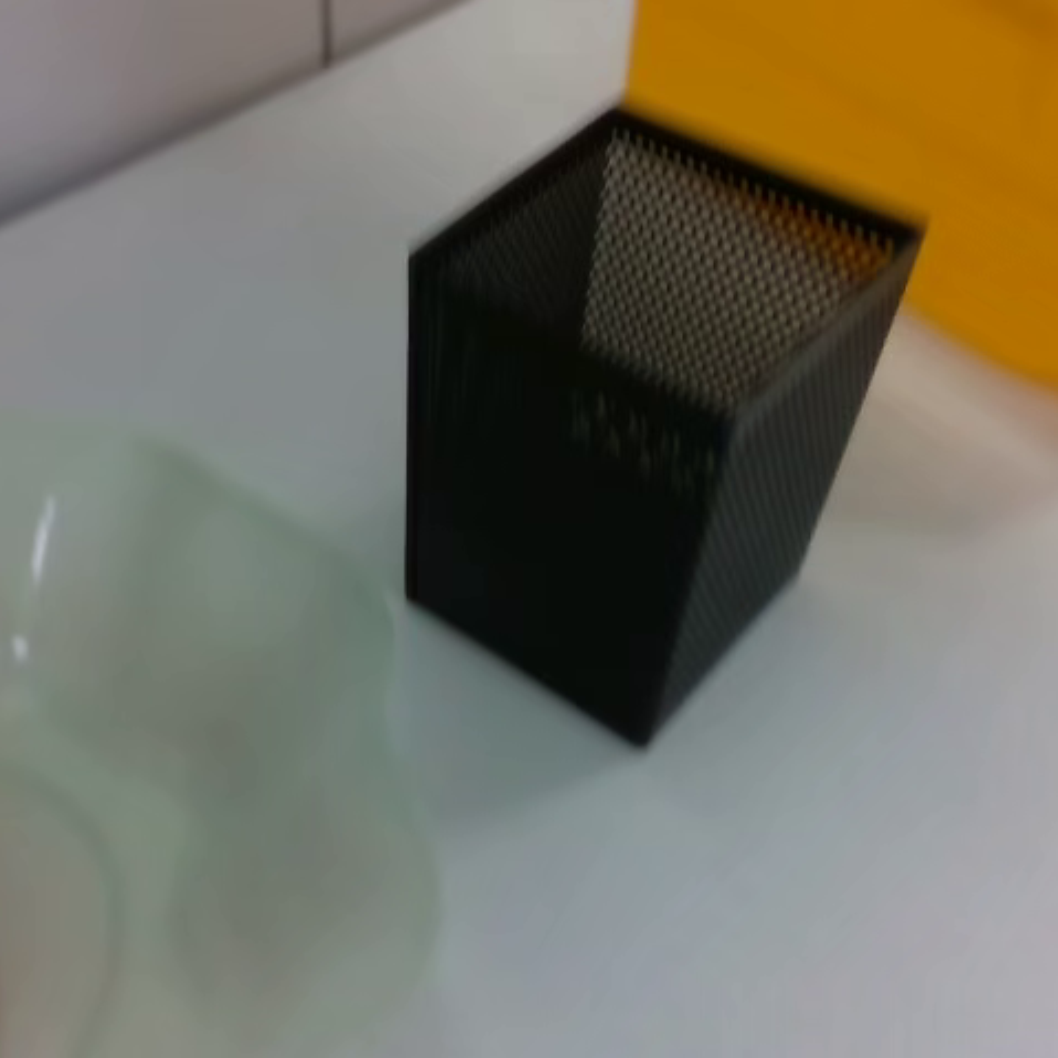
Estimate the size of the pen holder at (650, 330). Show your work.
Physical size ≈ 12.1 cm
Edge pixels: (507, 657), (711, 148)
Apparent size = √((711 - 507)² + (657 - 148)²) = 548 px
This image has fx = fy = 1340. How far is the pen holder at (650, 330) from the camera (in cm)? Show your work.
Distance from the camera = focal length · physical size / apparent size = 1340 · 12.1 / 548 = 29.6 cm
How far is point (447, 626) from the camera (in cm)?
33.2
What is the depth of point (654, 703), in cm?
29.1
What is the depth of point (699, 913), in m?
0.283
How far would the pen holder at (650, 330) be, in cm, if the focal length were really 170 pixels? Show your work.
Distance from the camera = focal length · physical size / apparent size = 170 · 12.1 / 548 = 3.8 cm
